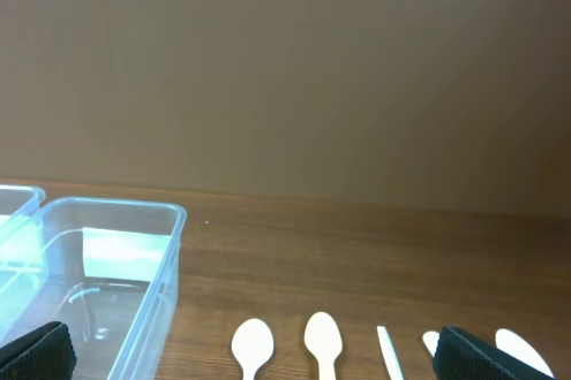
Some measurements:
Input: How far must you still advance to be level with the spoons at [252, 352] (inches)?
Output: 6.6 inches along the approach axis.
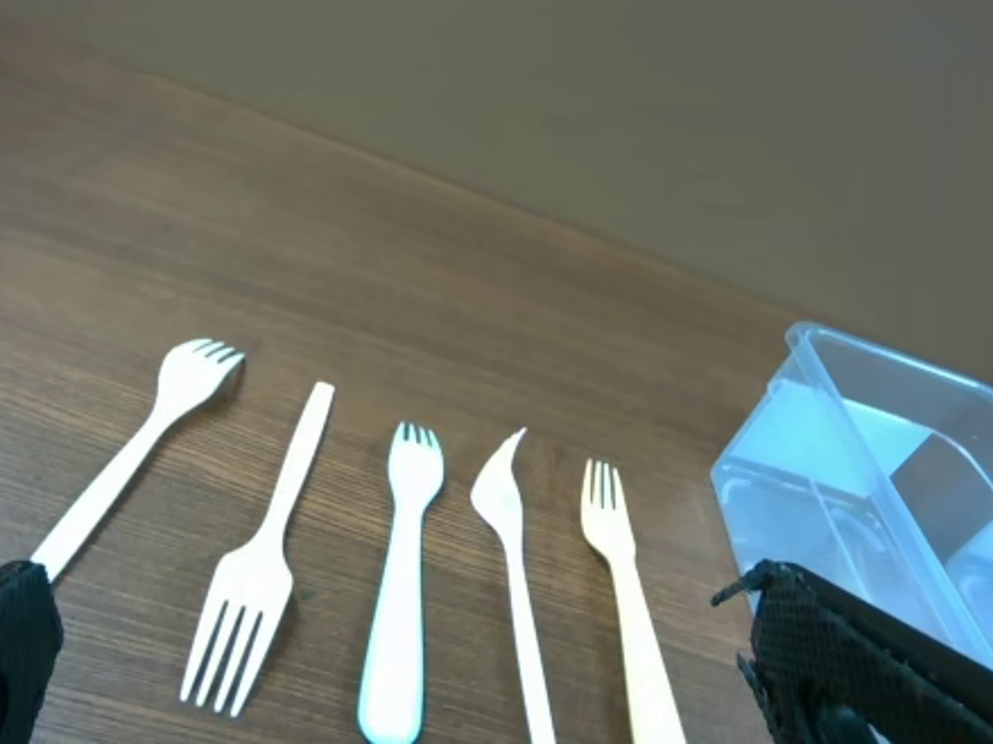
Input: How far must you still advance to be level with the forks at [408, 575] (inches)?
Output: 6.0 inches along the approach axis.
